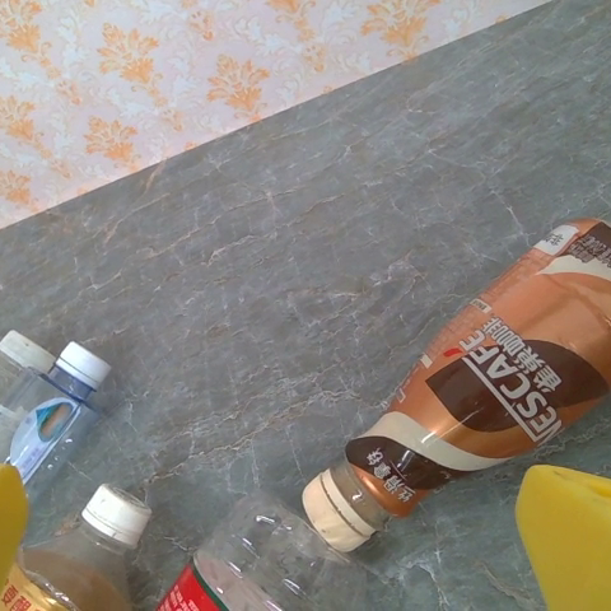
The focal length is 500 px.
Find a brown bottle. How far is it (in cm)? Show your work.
Position in the image: (507, 376)
Opposite edges: (441, 333), (533, 447)
Span in the image = sqrt((533 - 441)^2 + (447 - 333)^2) = 146 px
Actual span ≈ 5.3 cm
Distance = focal length * actual span / span in the image = 500 * 5.3 / 146 = 18.2 cm
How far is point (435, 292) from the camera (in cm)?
27.3
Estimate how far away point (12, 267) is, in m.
0.509
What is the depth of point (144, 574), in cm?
25.7
